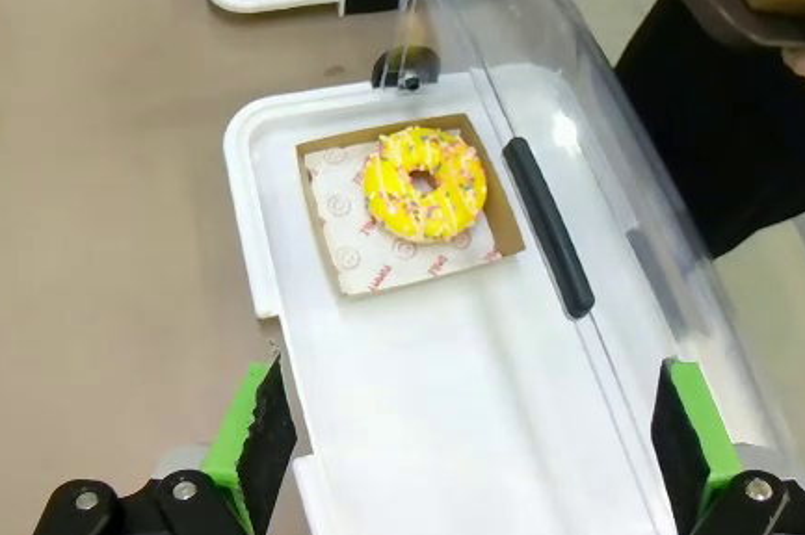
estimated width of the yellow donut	0.093 m.
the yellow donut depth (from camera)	0.491 m.
